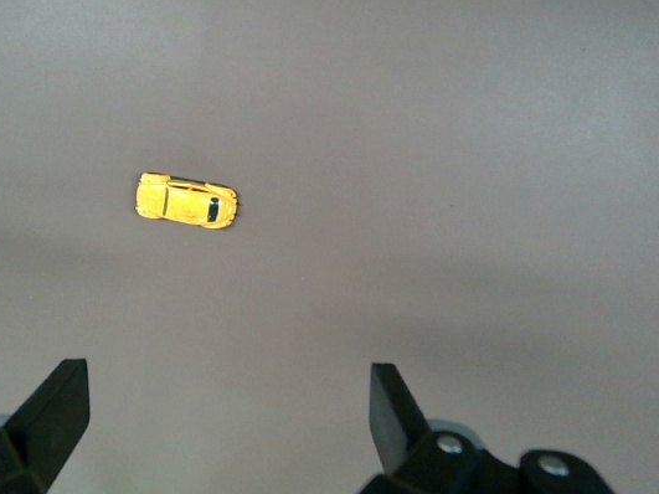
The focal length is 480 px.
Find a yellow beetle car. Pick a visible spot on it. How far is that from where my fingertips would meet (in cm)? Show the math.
Where the fingertips would meet: at (233, 372), depth ≈ 16.4 cm
Yellow beetle car: at (166, 196), depth ≈ 49.1 cm
Forward = object depth - fingertip depth = 49.1 - 16.4 = 32.7 cm
Right of the fingertips ≈ -8.9 cm
Down from the fingertips ≈ -6.1 cm
Straight-line distance = √(forward² + right² + down²) = √(32.7² + (-8.9)² + (-6.1)²) = 34.4 cm
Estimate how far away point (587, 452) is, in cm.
53.7
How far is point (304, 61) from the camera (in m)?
0.494
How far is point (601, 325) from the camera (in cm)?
51.5
